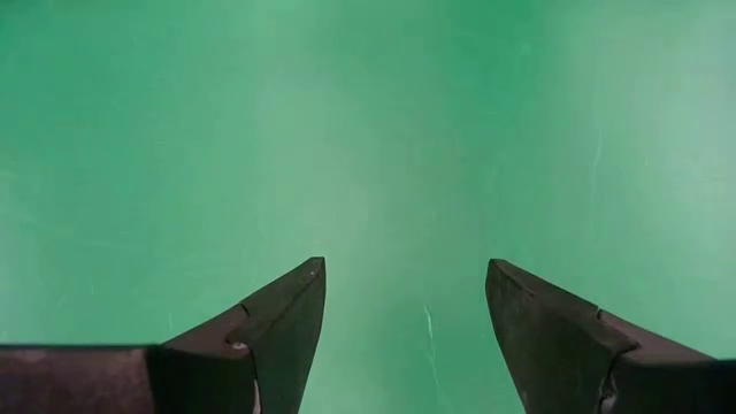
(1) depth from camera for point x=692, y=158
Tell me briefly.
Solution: Close to 9.1 in.
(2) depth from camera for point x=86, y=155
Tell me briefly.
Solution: Close to 10.4 in.
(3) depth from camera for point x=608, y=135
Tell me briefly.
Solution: Close to 9.4 in.
